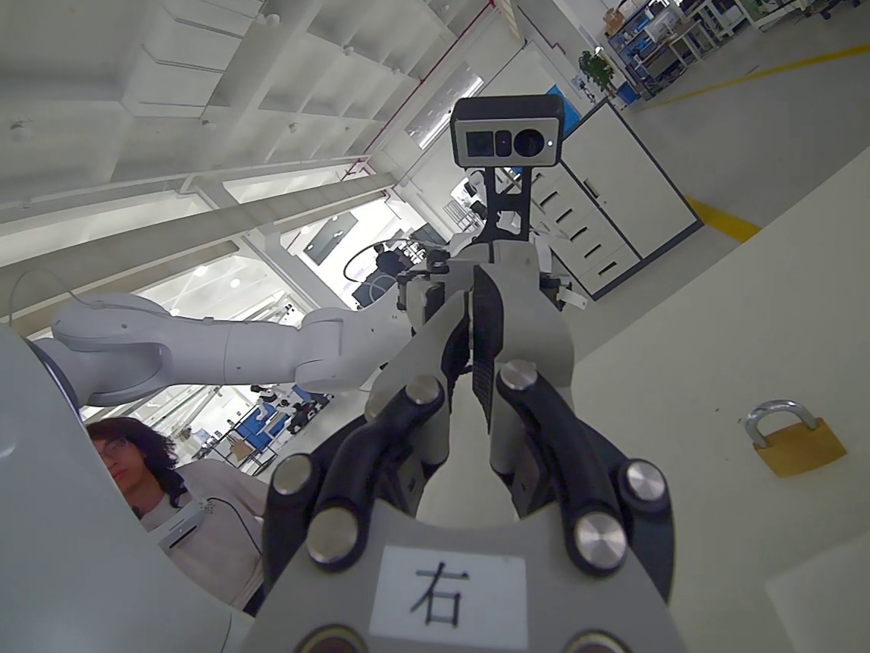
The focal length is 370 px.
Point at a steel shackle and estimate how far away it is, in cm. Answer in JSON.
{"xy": [774, 406], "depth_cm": 20.8}
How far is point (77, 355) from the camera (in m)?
0.398
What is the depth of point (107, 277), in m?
3.004
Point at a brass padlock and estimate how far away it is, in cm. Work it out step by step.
Position in the image: (808, 445)
Endpoints: (761, 458), (818, 418)
Span in the image = sqrt((818 - 761)**2 + (458 - 418)**2) = 70 px
Real span ~ 4.3 cm
Distance = focal length * real span / span in the image = 370 * 4.3 / 70 = 22.7 cm
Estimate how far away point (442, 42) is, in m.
5.415
